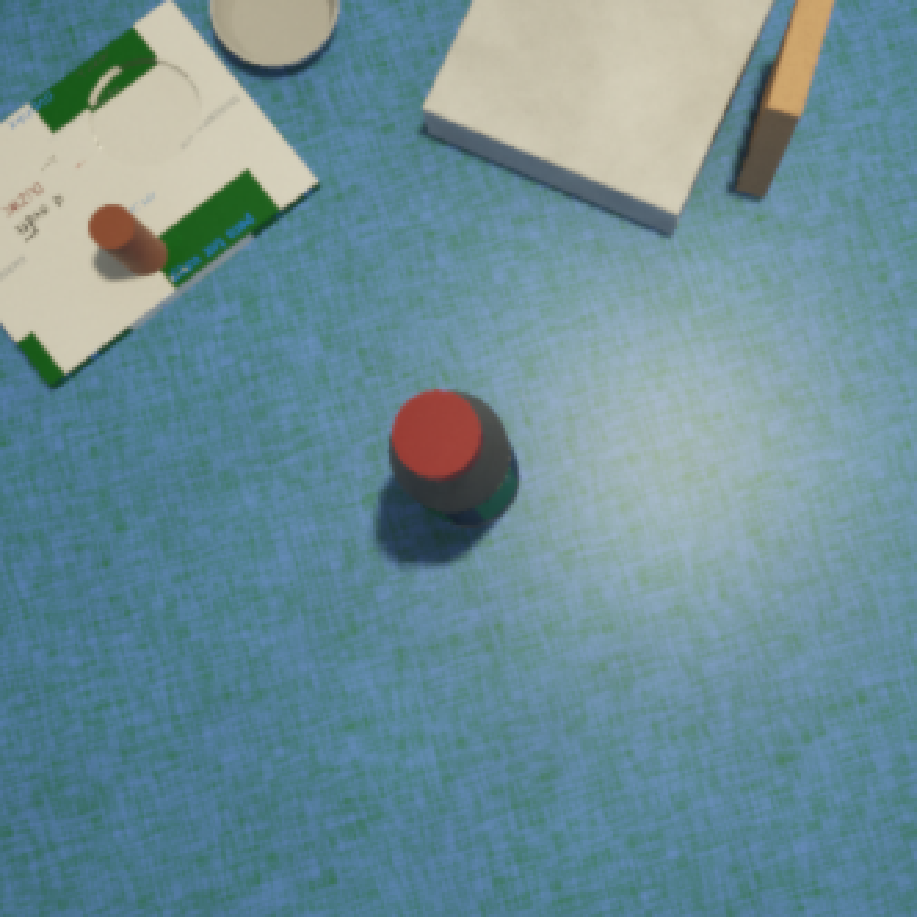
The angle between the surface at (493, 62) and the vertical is 90 deg.
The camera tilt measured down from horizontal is 80 deg.
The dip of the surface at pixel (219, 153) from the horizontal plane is 0 deg.
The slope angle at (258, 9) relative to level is 0 deg.
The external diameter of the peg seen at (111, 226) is 2 centimeters.
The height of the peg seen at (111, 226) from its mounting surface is 4 centimeters.
